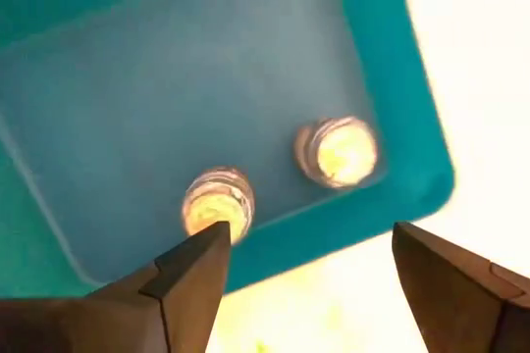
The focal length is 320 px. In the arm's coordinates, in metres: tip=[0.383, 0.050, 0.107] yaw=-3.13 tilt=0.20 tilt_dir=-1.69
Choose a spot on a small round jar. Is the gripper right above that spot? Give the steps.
Small round jar: pixel (335, 142)
Where the gripper would land: (292, 176)
Offset right in the image ≈ 0.018 m
Offset up in the image ≈ 0.028 m
Image right, in the arm's axes = (cos(yaw), sin(yaw)) = (cos(-3.13), sin(-3.13)) = (-1.000, -0.012)
Image up, in the arm's axes = (-sin(yaw), cos(yaw)) = (0.012, -1.000)
Move = offset right × image right + offset up × image up = 0.018 × (-1.000, -0.012) + 0.028 × (0.012, -1.000) = (-0.018, -0.028) m
Goal = tip + move = (0.383, 0.050) + (-0.018, -0.028) = (0.365, 0.022) m
Length of the move = √((-0.018)² + (-0.028)²) = 0.033 m
Lined up (within 0.02 m)? 0.033 ≥ 0.02, so no
